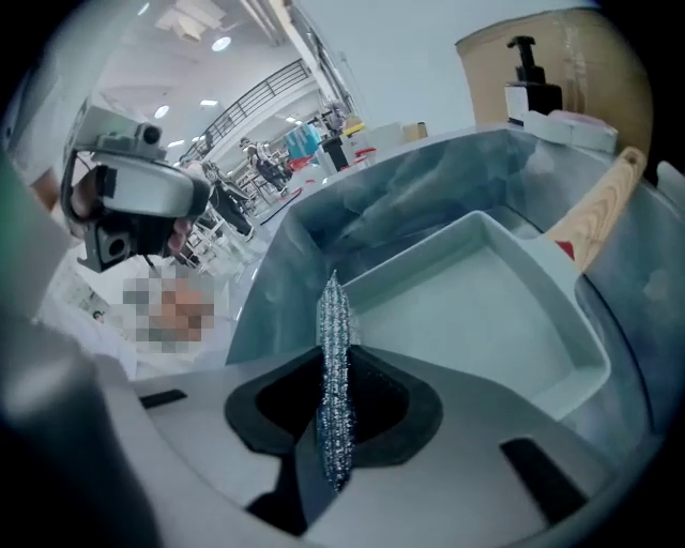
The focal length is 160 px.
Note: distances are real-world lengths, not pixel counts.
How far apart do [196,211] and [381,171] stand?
195mm

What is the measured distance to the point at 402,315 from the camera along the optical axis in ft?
0.505

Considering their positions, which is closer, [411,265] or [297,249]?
[411,265]

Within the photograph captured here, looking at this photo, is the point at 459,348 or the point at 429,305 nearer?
the point at 459,348

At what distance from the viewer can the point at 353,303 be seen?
0.639 ft

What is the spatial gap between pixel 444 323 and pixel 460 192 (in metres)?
0.197

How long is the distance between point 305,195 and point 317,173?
37.96 inches

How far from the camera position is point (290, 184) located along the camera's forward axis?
1024mm

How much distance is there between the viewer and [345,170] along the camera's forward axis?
212 millimetres

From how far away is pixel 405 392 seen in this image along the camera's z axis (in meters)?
0.053

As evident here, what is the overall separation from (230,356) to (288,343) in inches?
2.00

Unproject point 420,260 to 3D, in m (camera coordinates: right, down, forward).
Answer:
(0.084, -0.008, 0.160)

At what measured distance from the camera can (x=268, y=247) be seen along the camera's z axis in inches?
5.54

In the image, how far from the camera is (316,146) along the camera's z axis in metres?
1.746

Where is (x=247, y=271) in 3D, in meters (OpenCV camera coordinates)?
(-0.081, 0.003, 0.129)

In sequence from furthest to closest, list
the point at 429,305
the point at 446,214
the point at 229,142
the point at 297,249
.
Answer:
1. the point at 229,142
2. the point at 446,214
3. the point at 297,249
4. the point at 429,305

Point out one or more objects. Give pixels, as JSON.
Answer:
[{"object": "black pump bottle", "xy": [524, 74]}]

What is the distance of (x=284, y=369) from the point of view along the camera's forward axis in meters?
0.068
